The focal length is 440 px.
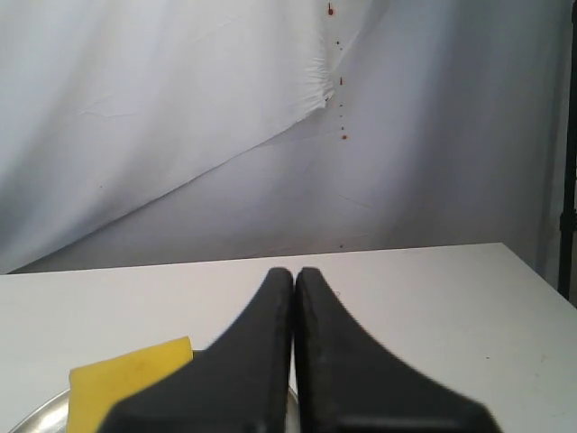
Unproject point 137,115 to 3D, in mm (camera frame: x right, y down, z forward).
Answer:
(-264, -147, 788)

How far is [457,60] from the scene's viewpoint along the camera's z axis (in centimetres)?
79.7

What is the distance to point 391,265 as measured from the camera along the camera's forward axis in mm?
669

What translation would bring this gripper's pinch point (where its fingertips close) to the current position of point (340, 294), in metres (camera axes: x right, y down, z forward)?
(0.070, 0.096, 0.481)

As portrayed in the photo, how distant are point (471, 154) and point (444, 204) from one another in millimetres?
109

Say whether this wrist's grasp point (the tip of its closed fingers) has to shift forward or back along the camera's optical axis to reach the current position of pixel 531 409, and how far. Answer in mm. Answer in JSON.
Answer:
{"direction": "forward", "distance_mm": 283}

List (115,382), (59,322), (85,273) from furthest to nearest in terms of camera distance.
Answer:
(85,273) > (59,322) > (115,382)

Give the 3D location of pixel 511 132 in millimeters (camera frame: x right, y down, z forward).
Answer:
(423, -125, 845)

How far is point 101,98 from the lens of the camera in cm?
77.2

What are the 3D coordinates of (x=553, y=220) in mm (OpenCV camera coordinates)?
(534, 45, 902)

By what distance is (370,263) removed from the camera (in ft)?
2.228

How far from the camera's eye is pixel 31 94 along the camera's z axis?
0.759 m

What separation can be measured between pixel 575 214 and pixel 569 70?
26.2 centimetres

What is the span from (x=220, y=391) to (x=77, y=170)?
847mm

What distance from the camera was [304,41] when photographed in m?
0.764

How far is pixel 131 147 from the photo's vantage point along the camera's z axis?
80.9cm

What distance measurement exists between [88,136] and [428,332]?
2.111 ft

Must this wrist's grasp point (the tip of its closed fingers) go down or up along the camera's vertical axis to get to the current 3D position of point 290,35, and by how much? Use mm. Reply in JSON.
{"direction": "up", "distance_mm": 311}

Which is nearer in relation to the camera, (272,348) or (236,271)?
(272,348)

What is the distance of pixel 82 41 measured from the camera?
734mm

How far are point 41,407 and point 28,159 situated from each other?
52.9 centimetres

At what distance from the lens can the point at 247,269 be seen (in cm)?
68.6

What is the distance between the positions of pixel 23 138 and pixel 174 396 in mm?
864

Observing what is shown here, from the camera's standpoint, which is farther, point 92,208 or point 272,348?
point 92,208

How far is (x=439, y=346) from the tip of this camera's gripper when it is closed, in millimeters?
424

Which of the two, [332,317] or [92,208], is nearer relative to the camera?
[332,317]

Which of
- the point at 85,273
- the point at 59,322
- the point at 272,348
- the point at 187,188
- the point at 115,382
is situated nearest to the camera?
the point at 272,348
